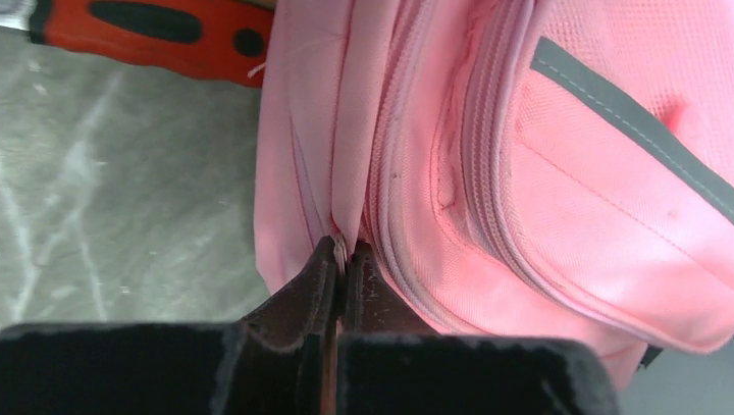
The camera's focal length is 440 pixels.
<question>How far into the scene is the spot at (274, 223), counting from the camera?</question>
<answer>About 16.5 cm.</answer>
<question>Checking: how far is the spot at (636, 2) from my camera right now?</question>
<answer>About 15.0 cm.</answer>
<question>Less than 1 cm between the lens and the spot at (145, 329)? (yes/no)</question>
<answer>No.</answer>
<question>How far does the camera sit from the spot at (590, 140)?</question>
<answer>About 15.4 cm.</answer>
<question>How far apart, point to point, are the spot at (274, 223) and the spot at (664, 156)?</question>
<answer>About 15.1 cm.</answer>
